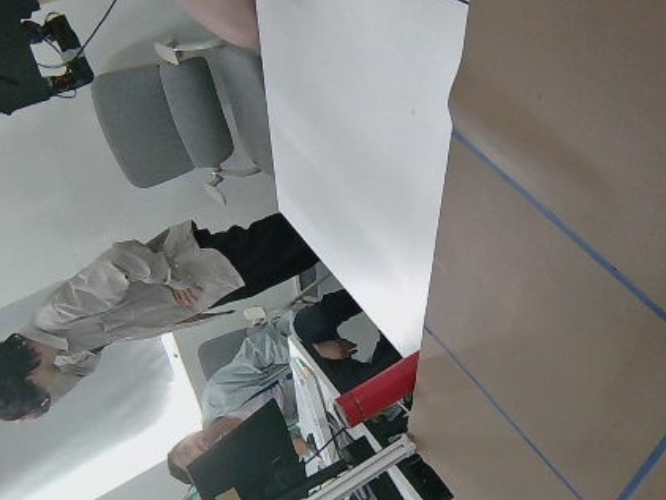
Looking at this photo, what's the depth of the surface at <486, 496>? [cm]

The depth is 125.3 cm.

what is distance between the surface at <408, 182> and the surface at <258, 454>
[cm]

roughly 125.4 cm

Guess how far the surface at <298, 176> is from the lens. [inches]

Maybe 65.0 in.

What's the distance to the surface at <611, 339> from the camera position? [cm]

About 76.8 cm.

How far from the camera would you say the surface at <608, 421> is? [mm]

837 mm from the camera.

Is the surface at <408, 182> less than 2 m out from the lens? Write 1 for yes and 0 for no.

1

